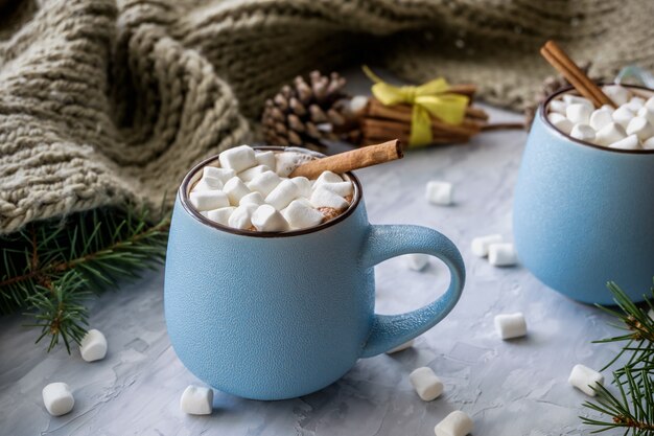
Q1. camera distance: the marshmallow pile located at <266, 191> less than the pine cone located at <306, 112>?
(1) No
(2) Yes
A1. 2

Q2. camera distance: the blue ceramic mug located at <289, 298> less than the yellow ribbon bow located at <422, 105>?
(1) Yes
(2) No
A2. 1

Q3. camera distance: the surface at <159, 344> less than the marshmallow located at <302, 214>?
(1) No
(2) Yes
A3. 1

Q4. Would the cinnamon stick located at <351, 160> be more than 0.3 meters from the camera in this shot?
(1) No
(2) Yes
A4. 2

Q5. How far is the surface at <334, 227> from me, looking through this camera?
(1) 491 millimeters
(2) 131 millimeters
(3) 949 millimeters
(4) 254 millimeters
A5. 1

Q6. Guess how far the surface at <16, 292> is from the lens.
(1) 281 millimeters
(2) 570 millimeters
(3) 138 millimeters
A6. 2

